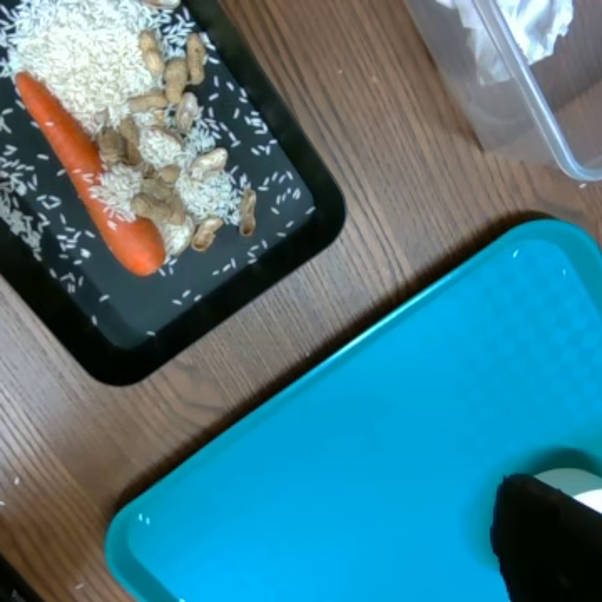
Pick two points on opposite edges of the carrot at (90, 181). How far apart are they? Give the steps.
True size ≈ 13.5 cm
Opposite edges: (15, 80), (156, 269)
Apparent size = √((156 − 15)² + (269 − 80)²) = 236 px
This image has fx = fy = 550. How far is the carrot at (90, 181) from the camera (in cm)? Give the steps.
Distance = focal length × true size ÷ apparent size = 550 × 13.5 ÷ 236 = 31.5 cm
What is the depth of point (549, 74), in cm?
34.5
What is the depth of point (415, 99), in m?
0.342
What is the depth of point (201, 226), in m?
0.346
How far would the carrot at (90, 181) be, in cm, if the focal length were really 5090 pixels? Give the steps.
Distance = focal length × true size ÷ apparent size = 5090 × 13.5 ÷ 236 = 291.2 cm
